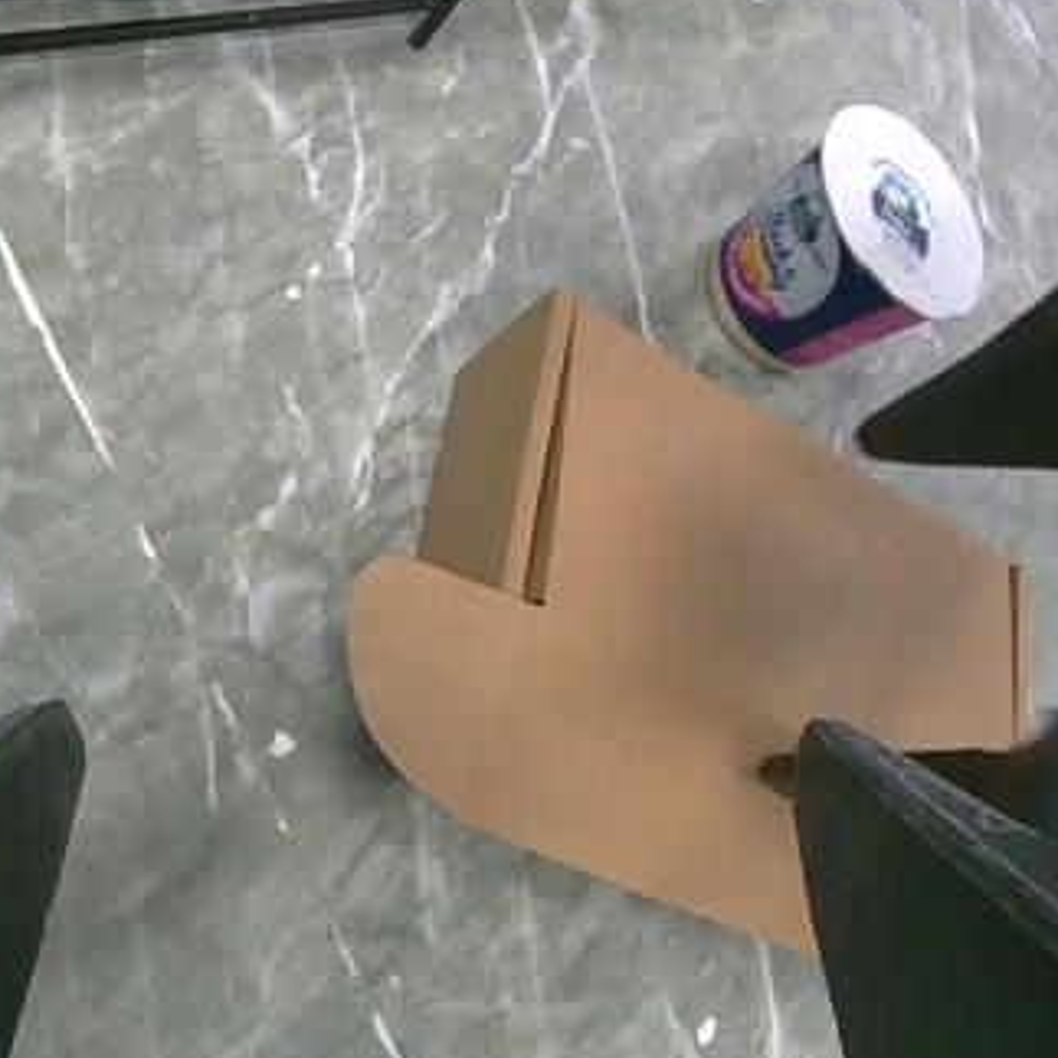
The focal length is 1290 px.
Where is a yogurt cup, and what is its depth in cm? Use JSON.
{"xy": [859, 247], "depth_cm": 37.6}
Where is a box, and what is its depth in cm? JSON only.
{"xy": [650, 584], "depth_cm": 30.3}
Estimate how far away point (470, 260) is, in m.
0.38
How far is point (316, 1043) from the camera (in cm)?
28.6
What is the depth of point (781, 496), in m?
0.34
